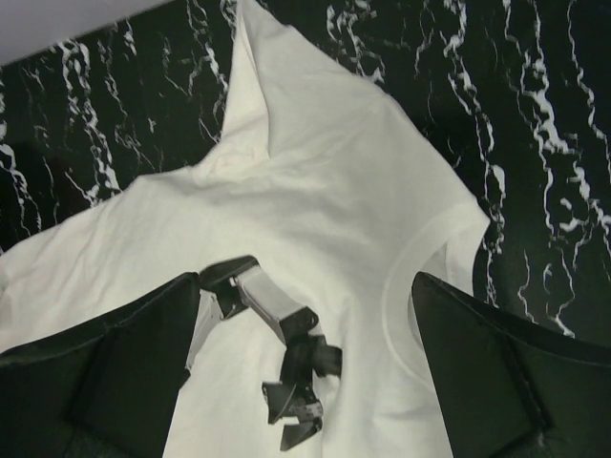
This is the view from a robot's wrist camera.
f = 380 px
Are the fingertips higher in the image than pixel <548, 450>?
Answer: Yes.
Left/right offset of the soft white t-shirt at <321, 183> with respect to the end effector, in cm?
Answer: Best guess: 1.5 centimetres right.
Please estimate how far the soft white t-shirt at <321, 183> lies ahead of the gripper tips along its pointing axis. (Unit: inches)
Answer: Roughly 8.4 inches.
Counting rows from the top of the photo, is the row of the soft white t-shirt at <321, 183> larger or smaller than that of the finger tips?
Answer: The row number is smaller for the soft white t-shirt at <321, 183>.
